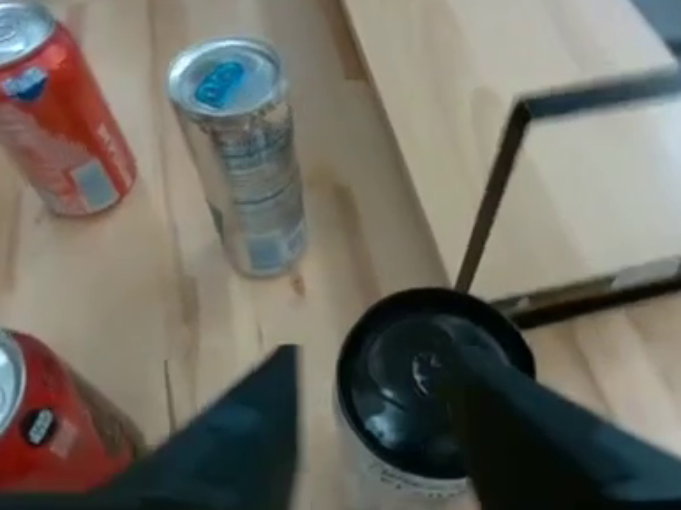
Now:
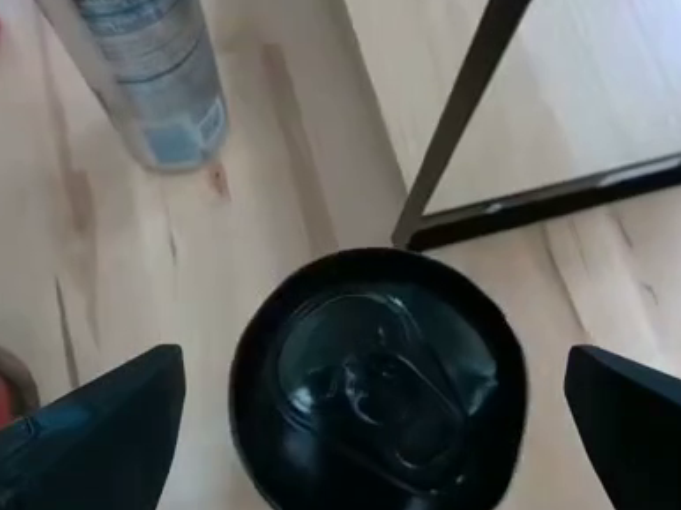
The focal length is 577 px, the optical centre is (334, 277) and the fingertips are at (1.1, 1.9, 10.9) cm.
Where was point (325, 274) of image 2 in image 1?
[397, 308]
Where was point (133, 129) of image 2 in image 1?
[238, 239]
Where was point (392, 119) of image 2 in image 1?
[437, 230]
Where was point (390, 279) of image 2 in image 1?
[444, 312]
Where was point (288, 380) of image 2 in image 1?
[374, 370]
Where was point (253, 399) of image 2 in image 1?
[353, 381]
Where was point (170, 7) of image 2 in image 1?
[276, 153]
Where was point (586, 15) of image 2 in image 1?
[586, 153]
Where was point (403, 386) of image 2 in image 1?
[449, 375]
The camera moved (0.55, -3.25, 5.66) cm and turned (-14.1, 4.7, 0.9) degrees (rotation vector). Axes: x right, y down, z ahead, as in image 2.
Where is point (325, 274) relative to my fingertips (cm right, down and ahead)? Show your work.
In image 1: (397, 308)
Lens distortion: small
Corrected for the turn = (397, 308) rotated by (14.1, -4.7, -0.9) degrees = (349, 164)
Disparity in y = 164 - 274 = -110 px
Pixels from centre = 164 - 277 = -113 px
Depth = (focal length * move down - pixels from centre * move ahead) / disparity = (577 * (-3.25) - (-113) * 5.66) / (-110) = (-1875.25 - (-639.58)) / (-110) = -1235.67 / (-110) = 11.2 cm
Right of the camera = (x - centre x) * depth / focal length = (325 - 334) * 11.2 / 577 = -0.2 cm
Down from the camera = (y - centre y) * depth / focal length = (274 - 277) * 11.2 / 577 = -0.1 cm
From the fingertips = (right, down, depth) - fingertips = (-0.2, -0.1, 11.2) - (1.1, 1.9, 10.9) = (-1.3, -2.0, 0.3) cm
Between the fingers? maybe
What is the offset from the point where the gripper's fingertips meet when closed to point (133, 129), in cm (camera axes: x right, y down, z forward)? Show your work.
In image 1: (238, 239)
Lens distortion: small
Corrected for the turn = (238, 239) rotated by (14.1, -4.7, -0.9) degrees = (181, 91)
Disparity in x = 181 - 133 = 48 px
Pixels from centre = 181 - 334 = -153 px
Depth = (focal length * move right - pixels from centre * move ahead) / disparity = (577 * 0.55 - (-153) * 5.66) / 48 = (317.35 - (-865.98)) / 48 = 1183.33 / 48 = 24.7 cm
Right of the camera = (x - centre x) * depth / focal length = (133 - 334) * 24.7 / 577 = -8.6 cm
Down from the camera = (y - centre y) * depth / focal length = (129 - 277) * 24.7 / 577 = -6.3 cm
From the fingertips = (right, down, depth) - fingertips = (-8.6, -6.3, 24.7) - (1.1, 1.9, 10.9) = (-9.7, -8.2, 13.8) cm
Between the fingers? no
